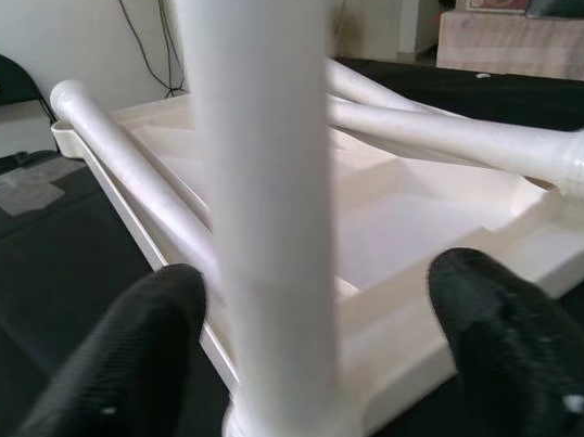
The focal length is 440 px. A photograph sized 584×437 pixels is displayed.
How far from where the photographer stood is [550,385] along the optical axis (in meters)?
0.061

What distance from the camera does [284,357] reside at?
4.32 inches

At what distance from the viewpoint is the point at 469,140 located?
27.2cm

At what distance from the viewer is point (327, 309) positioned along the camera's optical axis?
0.110 m

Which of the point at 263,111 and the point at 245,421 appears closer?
the point at 263,111

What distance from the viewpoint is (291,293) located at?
102 millimetres

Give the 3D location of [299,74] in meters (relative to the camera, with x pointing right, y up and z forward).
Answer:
(0.001, 0.029, 0.089)

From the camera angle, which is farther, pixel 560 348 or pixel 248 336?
pixel 248 336

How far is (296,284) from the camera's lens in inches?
4.00

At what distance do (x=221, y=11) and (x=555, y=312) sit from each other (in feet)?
0.255

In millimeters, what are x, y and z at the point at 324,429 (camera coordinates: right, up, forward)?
(9, -60, 124)

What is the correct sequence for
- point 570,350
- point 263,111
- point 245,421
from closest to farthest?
point 570,350, point 263,111, point 245,421

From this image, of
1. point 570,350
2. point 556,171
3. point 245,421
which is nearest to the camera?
point 570,350

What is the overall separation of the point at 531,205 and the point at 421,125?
93 mm

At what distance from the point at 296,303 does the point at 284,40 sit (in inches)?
2.25

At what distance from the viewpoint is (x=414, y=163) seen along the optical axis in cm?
31.6

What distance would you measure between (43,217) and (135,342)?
1.124ft

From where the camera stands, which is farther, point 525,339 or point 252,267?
point 252,267

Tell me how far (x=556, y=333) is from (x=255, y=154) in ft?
0.202

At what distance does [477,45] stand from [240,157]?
1074 mm

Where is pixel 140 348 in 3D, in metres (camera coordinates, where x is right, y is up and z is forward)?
(-0.023, -0.020, 0.067)

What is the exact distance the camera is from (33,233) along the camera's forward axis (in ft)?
1.100

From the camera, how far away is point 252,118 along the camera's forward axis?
0.293 ft
